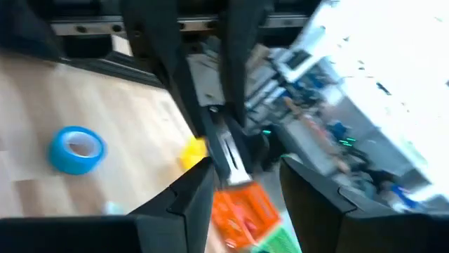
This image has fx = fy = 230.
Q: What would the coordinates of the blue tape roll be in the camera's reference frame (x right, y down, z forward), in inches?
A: (-8.1, 0.9, 11.5)
